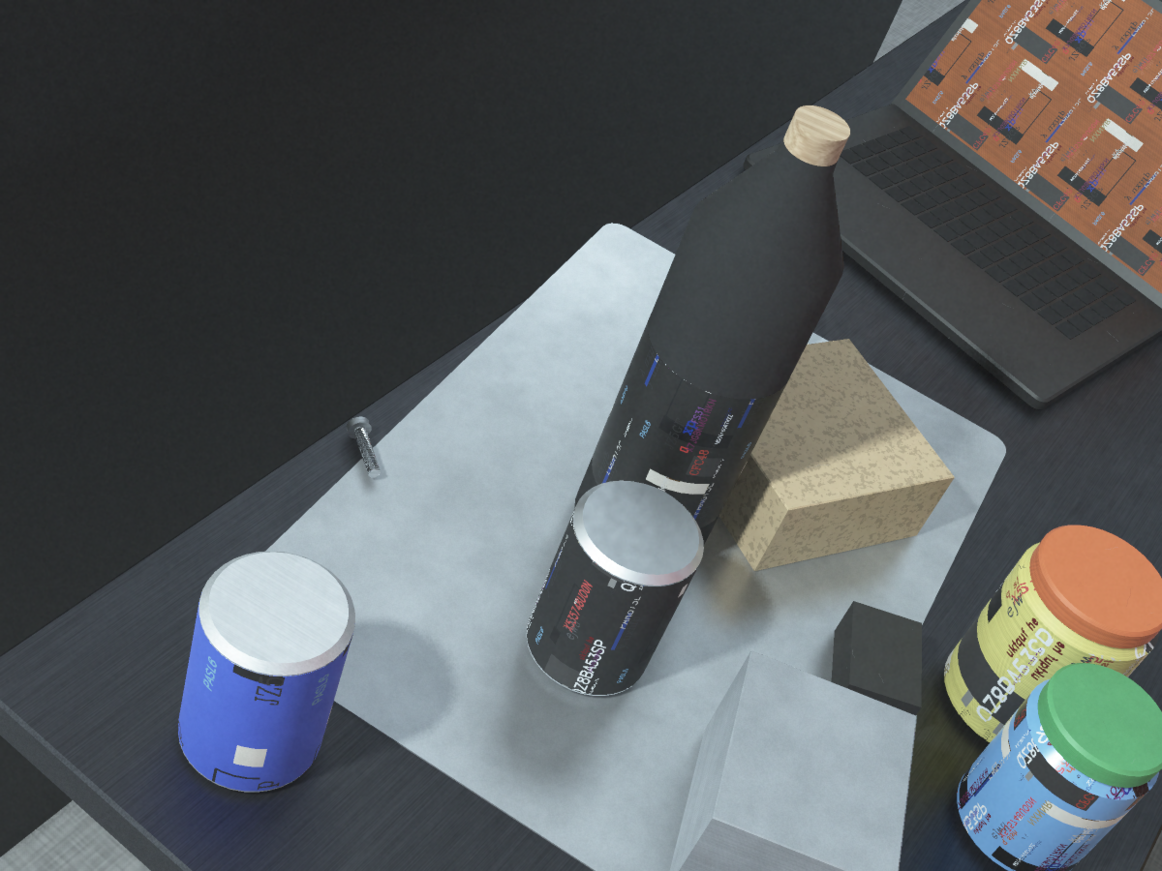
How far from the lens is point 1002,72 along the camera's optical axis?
55.39 inches

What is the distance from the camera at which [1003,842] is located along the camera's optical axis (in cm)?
87.1

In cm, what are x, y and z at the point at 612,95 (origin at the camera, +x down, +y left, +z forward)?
(-36.2, -3.3, 165.1)

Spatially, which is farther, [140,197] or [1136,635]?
[140,197]

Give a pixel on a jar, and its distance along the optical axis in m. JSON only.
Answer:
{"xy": [1062, 769], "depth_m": 0.825}

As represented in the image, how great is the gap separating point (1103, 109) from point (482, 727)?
84.8cm

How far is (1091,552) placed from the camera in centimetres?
90.6

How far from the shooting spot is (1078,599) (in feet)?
2.866

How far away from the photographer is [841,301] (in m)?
1.232

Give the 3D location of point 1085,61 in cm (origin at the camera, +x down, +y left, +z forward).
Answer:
(-33.0, -44.6, 137.1)

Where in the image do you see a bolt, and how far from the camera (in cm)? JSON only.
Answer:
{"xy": [361, 434], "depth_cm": 96.9}

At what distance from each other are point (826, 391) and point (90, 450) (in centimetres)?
57.4

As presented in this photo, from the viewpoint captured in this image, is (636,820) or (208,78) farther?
(208,78)

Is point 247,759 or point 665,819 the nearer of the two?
point 247,759

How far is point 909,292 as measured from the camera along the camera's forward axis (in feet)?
4.091

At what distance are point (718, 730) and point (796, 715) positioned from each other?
0.050 metres

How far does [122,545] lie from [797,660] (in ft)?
2.177

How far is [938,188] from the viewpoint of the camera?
137.0cm

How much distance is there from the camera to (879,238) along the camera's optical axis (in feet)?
4.227
